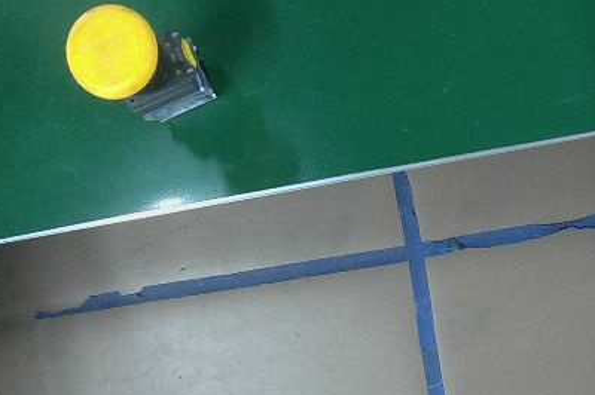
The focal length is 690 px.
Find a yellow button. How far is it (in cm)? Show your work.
Location: (113, 43)
Edge pixels: (79, 84), (144, 20)
Apparent size = sqrt((144 - 79)^2 + (84 - 20)^2) = 91 px
Physical size: about 3.8 cm
Depth = focal length * physical size / apparent size = 690 * 3.8 / 91 = 28.8 cm
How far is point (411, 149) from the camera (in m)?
0.346
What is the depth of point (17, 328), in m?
0.452
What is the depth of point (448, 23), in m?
0.342
